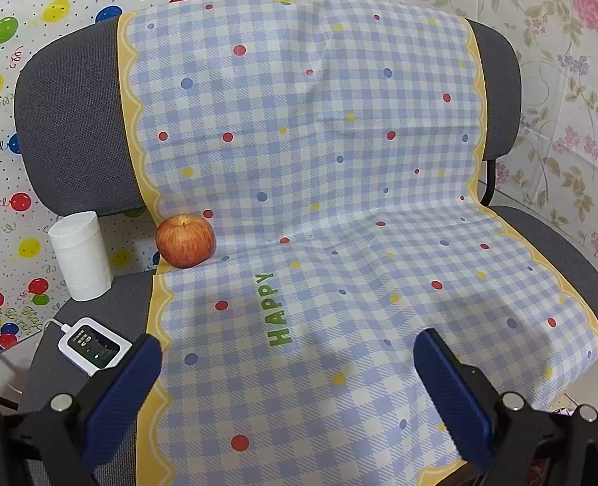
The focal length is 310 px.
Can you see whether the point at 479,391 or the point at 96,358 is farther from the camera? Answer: the point at 96,358
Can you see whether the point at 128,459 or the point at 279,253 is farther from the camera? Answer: the point at 279,253
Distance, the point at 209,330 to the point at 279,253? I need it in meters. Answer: 0.145 meters
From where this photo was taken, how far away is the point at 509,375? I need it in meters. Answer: 0.257 meters
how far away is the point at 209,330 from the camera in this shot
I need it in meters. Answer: 0.326 meters
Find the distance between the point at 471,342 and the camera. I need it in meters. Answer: 0.290 meters
